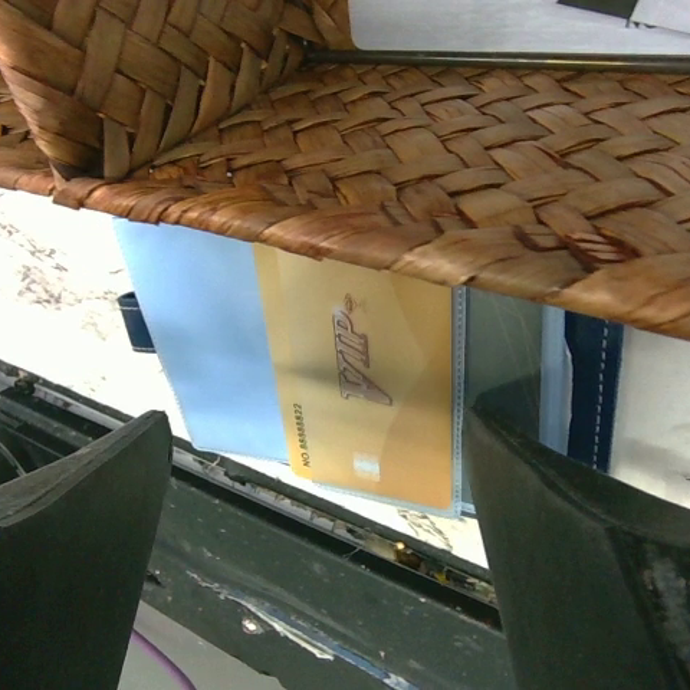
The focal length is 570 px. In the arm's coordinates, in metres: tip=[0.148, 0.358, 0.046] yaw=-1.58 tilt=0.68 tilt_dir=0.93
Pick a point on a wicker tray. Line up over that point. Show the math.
Wicker tray: at (620, 197)
Spot straight below the gripper: (351, 391)
Gap right in the image: about 0.063 m
Gap up in the image: about 0.071 m
Image right, in the arm's axes = (cos(yaw), sin(yaw)) = (cos(-1.58), sin(-1.58)) = (-0.009, -1.000)
Image up, in the arm's axes = (-sin(yaw), cos(yaw)) = (1.000, -0.009)
Move = gap right * image right + gap up * image up = 0.063 * (-0.009, -1.000) + 0.071 * (1.000, -0.009) = (0.070, -0.064) m
Goal = tip + move = (0.148, 0.358) + (0.070, -0.064) = (0.218, 0.294) m
Length of the move = sqrt(0.070^2 + (-0.064)^2) = 0.095 m
Lined up already (within 0.02 m)? 0.095 >= 0.02, so no
